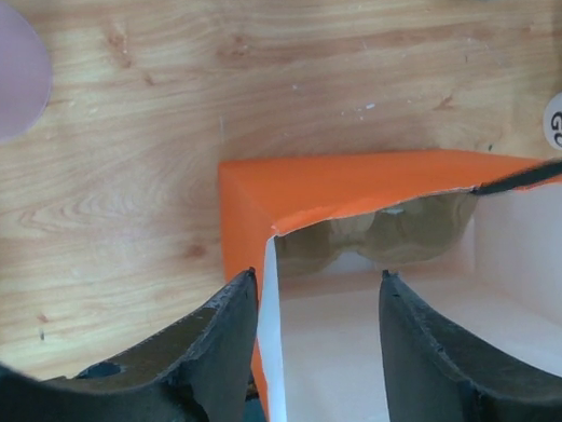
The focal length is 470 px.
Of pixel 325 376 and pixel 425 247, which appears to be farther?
pixel 425 247

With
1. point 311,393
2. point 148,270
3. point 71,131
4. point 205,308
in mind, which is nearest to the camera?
point 205,308

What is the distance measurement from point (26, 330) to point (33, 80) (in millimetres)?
197

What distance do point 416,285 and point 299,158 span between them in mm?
153

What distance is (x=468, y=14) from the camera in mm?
420

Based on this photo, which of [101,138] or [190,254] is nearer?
[101,138]

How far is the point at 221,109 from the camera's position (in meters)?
0.391

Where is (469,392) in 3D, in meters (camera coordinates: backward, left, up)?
(-0.059, -0.025, -0.024)

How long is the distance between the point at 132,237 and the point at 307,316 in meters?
0.158

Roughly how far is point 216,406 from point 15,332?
0.364 m

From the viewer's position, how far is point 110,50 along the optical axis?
369 millimetres

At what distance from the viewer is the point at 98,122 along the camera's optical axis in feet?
1.230

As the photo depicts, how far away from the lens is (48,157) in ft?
1.219

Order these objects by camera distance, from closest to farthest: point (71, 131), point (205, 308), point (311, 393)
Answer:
point (205, 308) < point (311, 393) < point (71, 131)

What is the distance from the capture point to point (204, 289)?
1.347ft

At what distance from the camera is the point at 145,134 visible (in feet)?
1.255

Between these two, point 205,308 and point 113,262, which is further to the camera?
point 113,262

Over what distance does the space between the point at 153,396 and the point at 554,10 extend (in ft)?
1.709

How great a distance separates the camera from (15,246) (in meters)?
0.377

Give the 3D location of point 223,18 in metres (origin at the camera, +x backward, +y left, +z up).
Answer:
(-0.381, 0.045, 0.153)

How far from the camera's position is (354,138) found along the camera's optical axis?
0.417 meters

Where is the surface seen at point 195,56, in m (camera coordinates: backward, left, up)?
(-0.381, 0.067, 0.122)

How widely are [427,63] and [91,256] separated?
336mm
